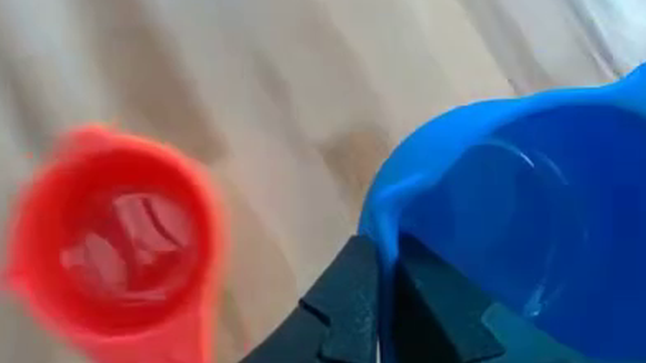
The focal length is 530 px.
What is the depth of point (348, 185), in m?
0.294
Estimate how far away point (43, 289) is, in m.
0.209
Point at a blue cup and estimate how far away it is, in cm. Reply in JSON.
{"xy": [559, 187], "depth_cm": 14.5}
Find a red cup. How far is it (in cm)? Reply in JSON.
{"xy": [116, 240], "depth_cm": 25.4}
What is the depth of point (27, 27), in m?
0.277
